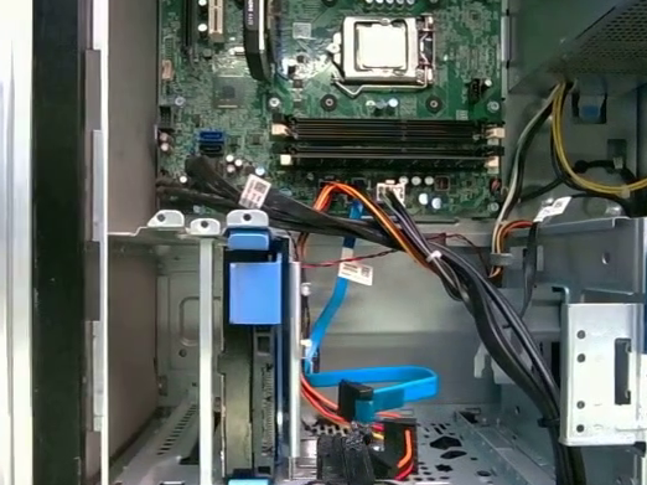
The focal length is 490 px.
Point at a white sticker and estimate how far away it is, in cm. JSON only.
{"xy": [355, 271], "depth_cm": 30.8}
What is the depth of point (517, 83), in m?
0.35
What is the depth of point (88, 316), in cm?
19.3
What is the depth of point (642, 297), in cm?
20.9
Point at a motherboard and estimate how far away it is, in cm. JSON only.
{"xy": [310, 72], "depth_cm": 34.6}
